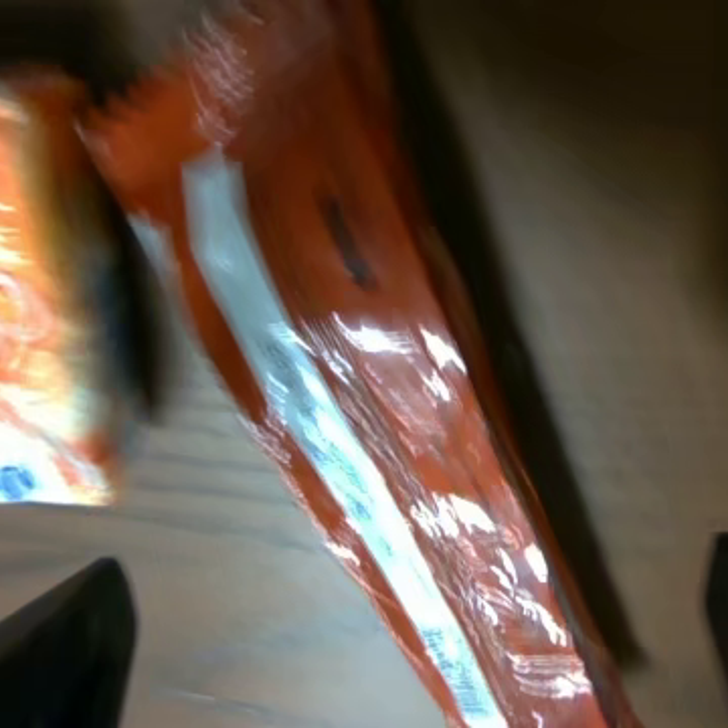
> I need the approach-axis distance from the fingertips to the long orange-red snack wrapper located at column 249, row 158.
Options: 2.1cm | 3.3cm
2.1cm
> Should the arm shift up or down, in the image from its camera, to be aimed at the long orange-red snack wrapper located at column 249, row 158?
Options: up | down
up
